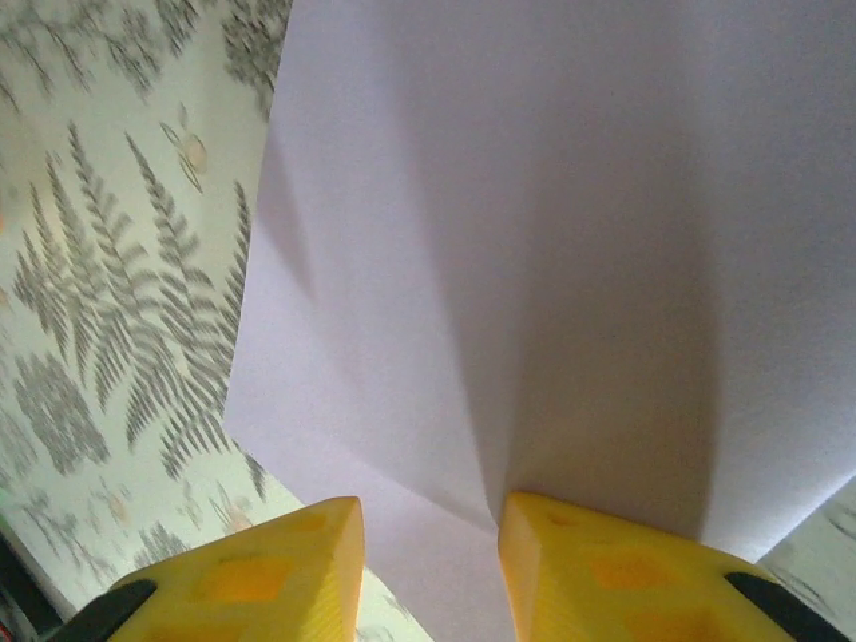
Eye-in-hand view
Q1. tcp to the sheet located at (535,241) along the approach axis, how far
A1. about 0.5 cm

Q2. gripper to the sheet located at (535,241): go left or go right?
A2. right

